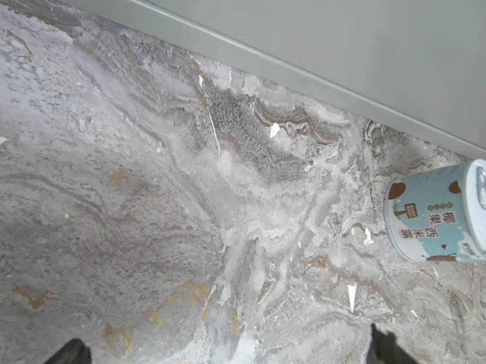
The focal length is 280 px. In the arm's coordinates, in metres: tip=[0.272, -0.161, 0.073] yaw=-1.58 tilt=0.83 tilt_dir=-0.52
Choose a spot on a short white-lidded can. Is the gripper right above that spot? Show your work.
Short white-lidded can: at (446, 208)
Where the gripper would land: (164, 320)
Offset right in the picture: about 0.195 m
Offset up in the picture: about 0.063 m
Picture right, in the arm's axes = (cos(yaw), sin(yaw)) = (cos(-1.58), sin(-1.58)) = (-0.009, -1.000)
Picture up, in the arm's axes = (-sin(yaw), cos(yaw)) = (1.000, -0.009)
Move = offset right * picture right + offset up * picture up = 0.195 * (-0.009, -1.000) + 0.063 * (1.000, -0.009) = (0.061, -0.196) m
Target = tip + move = (0.272, -0.161) + (0.061, -0.196) = (0.333, -0.357) m
Distance to move = sqrt(0.061^2 + (-0.196)^2) = 0.205 m
Lined up (within 0.02 m)? 0.205 >= 0.02, so no
